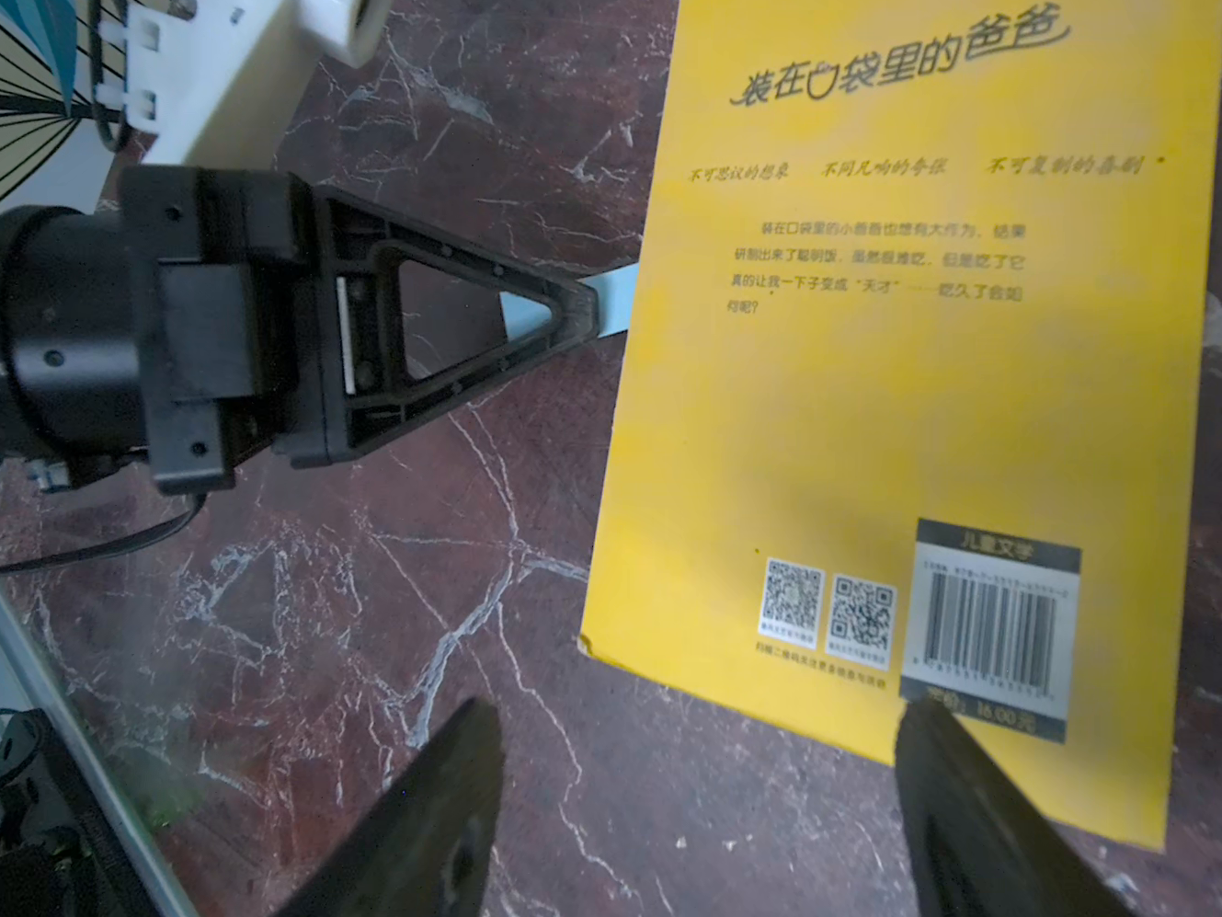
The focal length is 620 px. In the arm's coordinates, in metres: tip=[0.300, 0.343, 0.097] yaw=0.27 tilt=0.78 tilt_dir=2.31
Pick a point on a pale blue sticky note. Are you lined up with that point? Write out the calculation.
Pale blue sticky note: pixel (620, 299)
Spot straight below the gripper: (807, 652)
Offset right in the picture ≈ -0.062 m
Offset up in the picture ≈ 0.096 m
Picture right, in the arm's axes = (cos(yaw), sin(yaw)) = (cos(0.27), sin(0.27)) = (0.964, 0.267)
Picture up, in the arm's axes = (-sin(yaw), cos(yaw)) = (-0.267, 0.964)
Move = offset right × picture right + offset up × picture up = -0.062 × (0.964, 0.267) + 0.096 × (-0.267, 0.964) = (-0.085, 0.076) m
New position = tip + move = (0.300, 0.343) + (-0.085, 0.076) = (0.215, 0.419) m
Length of the move = √((-0.085)² + 0.076²) = 0.114 m
Lined up (within 0.02 m)? 0.114 ≥ 0.02, so no
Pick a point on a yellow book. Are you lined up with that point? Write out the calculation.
Yellow book: pixel (928, 359)
Spot straight below the gripper: (807, 652)
Offset right in the picture ≈ 0.033 m
Offset up in the picture ≈ 0.067 m
Picture right, in the arm's axes = (cos(yaw), sin(yaw)) = (cos(0.27), sin(0.27)) = (0.964, 0.267)
Picture up, in the arm's axes = (-sin(yaw), cos(yaw)) = (-0.267, 0.964)
Move = offset right × picture right + offset up × picture up = 0.033 × (0.964, 0.267) + 0.067 × (-0.267, 0.964) = (0.014, 0.073) m
New position = tip + move = (0.300, 0.343) + (0.014, 0.073) = (0.314, 0.416) m
Length of the move = √(0.014² + 0.073²) = 0.074 m
Lined up (within 0.02 m)? 0.074 ≥ 0.02, so no
